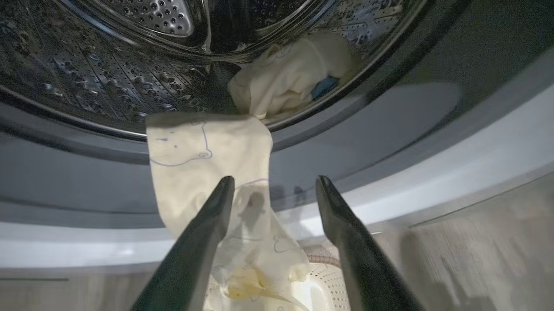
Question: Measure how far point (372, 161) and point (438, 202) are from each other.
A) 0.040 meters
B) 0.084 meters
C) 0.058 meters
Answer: B

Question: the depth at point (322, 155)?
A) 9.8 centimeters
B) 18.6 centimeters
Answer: B

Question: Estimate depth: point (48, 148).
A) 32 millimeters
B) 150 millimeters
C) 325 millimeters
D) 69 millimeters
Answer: B

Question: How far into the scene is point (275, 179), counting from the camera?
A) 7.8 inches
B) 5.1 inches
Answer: A

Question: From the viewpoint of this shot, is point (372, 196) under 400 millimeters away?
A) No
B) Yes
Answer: B

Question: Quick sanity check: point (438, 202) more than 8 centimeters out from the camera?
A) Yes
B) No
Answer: A

